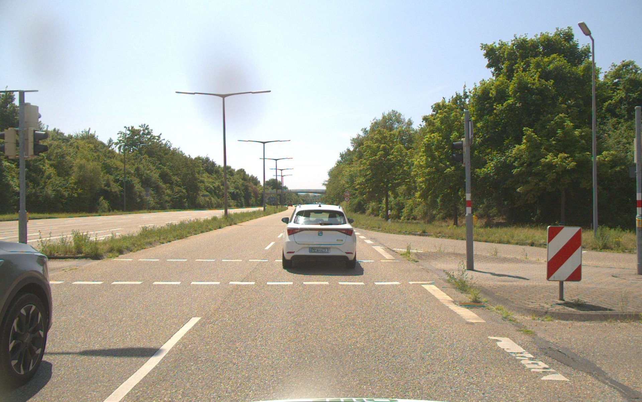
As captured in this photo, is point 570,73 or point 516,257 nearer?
point 516,257

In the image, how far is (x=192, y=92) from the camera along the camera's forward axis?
127 feet

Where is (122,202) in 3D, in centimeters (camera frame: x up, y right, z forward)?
(-54, -2672, 7093)

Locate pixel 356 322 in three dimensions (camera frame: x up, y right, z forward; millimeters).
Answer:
(-1512, 384, 6904)

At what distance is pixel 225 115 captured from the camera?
128 ft

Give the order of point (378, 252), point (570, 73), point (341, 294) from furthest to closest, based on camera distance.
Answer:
1. point (570, 73)
2. point (378, 252)
3. point (341, 294)

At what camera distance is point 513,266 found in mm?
12951

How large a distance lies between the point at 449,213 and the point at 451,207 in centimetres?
752

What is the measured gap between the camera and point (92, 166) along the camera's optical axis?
61276 millimetres

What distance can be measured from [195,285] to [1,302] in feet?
18.3

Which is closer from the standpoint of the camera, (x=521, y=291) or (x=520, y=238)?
(x=521, y=291)

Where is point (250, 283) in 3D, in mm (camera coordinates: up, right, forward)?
(-1532, -1405, 10076)

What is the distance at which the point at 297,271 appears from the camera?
11894 mm

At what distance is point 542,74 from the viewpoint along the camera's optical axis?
98.4 feet

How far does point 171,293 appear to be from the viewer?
29.3 feet

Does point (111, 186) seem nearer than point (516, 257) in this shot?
No

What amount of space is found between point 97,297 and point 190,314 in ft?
6.93

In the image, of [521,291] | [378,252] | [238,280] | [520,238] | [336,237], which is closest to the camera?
[521,291]

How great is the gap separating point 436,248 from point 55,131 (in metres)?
60.3

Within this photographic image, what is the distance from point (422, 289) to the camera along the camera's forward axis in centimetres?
958

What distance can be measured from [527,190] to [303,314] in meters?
24.9

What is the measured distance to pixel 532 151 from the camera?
1103 inches

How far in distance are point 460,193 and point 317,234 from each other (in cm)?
2670
